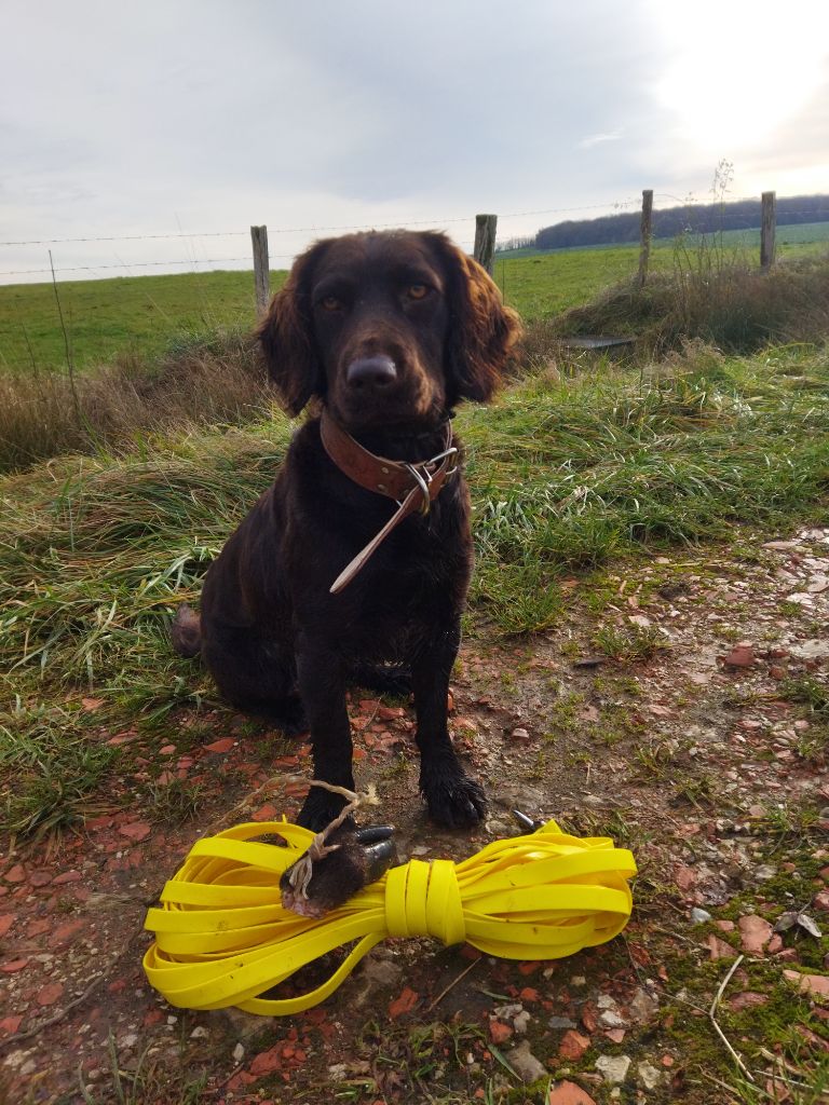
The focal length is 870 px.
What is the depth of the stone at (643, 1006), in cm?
52.7
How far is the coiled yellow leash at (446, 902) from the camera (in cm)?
55.3
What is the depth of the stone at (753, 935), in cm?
56.8
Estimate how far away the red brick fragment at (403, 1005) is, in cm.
54.7
